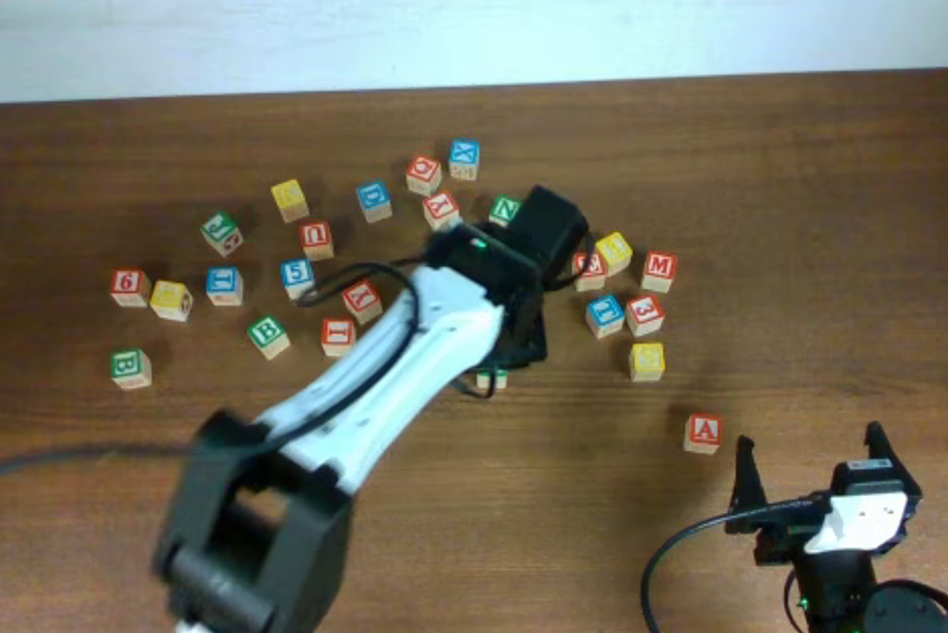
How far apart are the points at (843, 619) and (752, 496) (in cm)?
11.3
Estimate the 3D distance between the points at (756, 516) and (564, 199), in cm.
28.5
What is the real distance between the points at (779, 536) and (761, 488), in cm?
4.1
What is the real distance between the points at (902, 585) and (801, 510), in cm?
10.6
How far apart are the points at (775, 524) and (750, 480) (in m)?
0.042
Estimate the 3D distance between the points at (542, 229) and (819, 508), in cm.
30.0
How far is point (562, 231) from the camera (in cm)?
71.4
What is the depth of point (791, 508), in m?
0.707
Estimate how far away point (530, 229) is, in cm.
69.9
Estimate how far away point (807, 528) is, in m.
0.699
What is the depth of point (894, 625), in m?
0.600
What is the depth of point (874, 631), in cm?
59.8
